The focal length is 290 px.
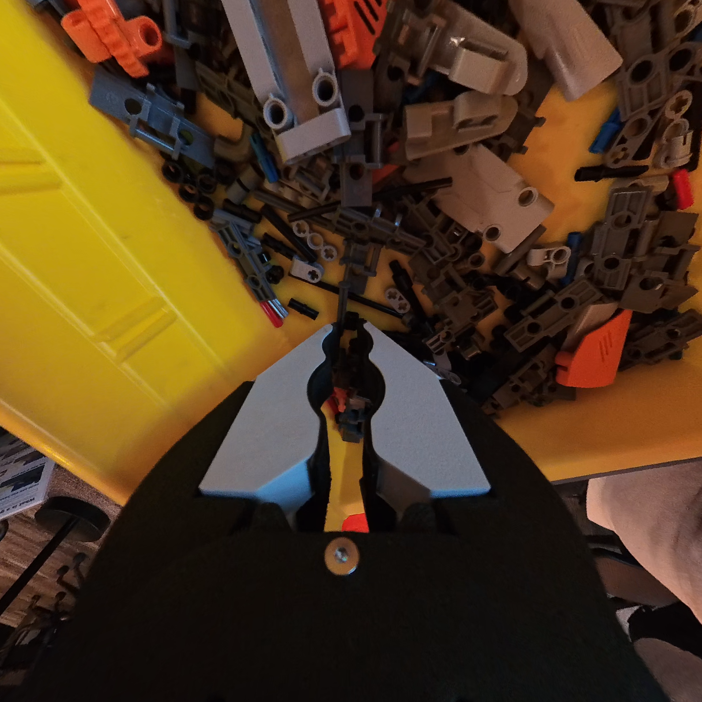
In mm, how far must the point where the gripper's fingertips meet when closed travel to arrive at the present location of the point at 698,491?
313

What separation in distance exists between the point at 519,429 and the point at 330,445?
0.346 feet

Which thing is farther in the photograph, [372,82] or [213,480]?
[372,82]

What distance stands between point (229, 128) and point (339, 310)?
84 mm

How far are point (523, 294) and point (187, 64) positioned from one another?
0.154 meters

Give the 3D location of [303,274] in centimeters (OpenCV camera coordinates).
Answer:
(-2.2, -3.5, 13.7)

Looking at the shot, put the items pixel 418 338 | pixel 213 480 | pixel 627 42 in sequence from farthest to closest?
pixel 418 338 → pixel 627 42 → pixel 213 480

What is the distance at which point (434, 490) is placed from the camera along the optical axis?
0.209ft

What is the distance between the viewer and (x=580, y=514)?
135.2cm

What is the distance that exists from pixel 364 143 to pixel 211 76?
0.176 ft

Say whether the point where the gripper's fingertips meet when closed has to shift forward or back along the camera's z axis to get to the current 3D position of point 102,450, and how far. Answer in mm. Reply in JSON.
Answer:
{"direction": "back", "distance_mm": 75}

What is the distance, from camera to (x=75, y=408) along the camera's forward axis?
2.93 inches

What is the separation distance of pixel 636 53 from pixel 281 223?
0.127 metres

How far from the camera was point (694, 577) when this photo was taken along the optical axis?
0.237m

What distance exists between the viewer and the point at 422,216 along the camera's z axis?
0.379 feet

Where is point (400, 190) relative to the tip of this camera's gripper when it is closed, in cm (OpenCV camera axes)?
(1.9, -4.5, -4.3)

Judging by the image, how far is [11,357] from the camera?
0.067m

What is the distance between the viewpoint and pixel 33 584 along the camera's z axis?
8.635 feet

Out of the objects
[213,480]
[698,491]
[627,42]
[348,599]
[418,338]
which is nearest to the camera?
[348,599]

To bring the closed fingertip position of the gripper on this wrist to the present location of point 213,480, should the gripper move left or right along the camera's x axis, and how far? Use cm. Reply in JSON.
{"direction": "left", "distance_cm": 3.0}

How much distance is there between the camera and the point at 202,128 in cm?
11.5

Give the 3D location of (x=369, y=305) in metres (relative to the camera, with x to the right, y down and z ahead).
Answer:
(0.009, -0.023, 0.149)

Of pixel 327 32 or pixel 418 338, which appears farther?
pixel 418 338

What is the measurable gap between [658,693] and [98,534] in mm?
2575

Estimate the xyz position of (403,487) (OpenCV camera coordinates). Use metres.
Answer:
(0.012, 0.031, 0.067)

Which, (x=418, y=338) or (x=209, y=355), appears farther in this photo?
(x=418, y=338)

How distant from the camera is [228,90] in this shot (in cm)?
9.6
